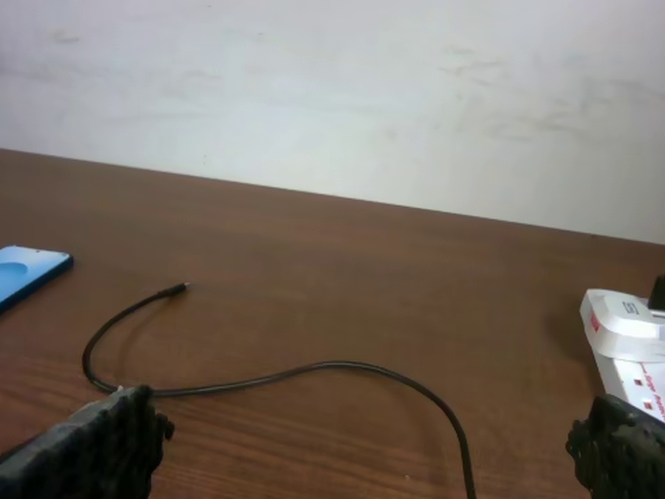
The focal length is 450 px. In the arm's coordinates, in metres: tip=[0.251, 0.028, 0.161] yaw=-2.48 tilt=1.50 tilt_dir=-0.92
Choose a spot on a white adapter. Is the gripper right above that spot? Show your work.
White adapter: pixel (642, 318)
Spot straight below the gripper: below the picture
Gap right in the picture ≈ 0.210 m
Gap up in the picture ≈ 0.206 m
Picture right, in the arm's axes = (cos(yaw), sin(yaw)) = (cos(-2.48), sin(-2.48)) = (-0.789, -0.614)
Picture up, in the arm's axes = (-sin(yaw), cos(yaw)) = (0.614, -0.789)
Move = gap right × picture right + gap up × picture up = 0.210 × (-0.789, -0.614) + 0.206 × (0.614, -0.789) = (-0.039, -0.291) m
Target = tip + move = (0.251, 0.028) + (-0.039, -0.291) = (0.212, -0.263) m
Distance to move = √((-0.039)² + (-0.291)²) = 0.294 m
Lined up (within 0.02 m)? 0.294 ≥ 0.02, so no
